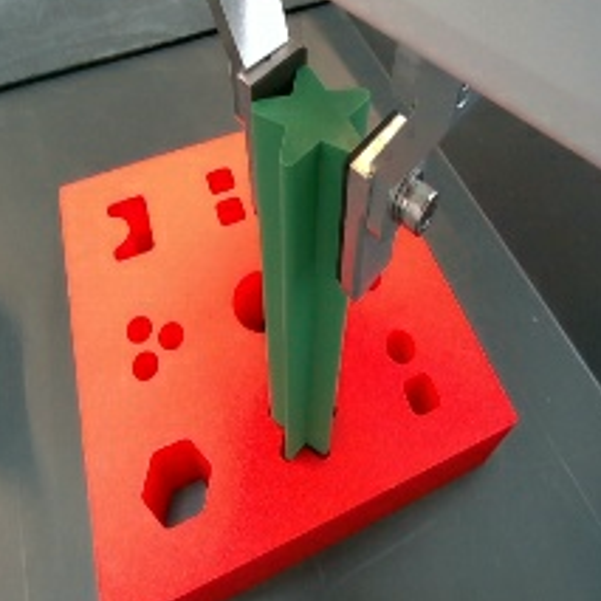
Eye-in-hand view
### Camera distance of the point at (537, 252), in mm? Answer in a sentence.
The point at (537, 252) sits about 351mm away.

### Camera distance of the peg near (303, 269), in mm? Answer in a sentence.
The peg near (303, 269) sits about 147mm away.

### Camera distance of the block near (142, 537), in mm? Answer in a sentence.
The block near (142, 537) sits about 212mm away.

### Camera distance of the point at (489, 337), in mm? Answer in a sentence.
The point at (489, 337) sits about 334mm away.

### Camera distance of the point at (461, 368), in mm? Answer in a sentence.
The point at (461, 368) sits about 263mm away.

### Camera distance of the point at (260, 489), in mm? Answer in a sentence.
The point at (260, 489) sits about 226mm away.

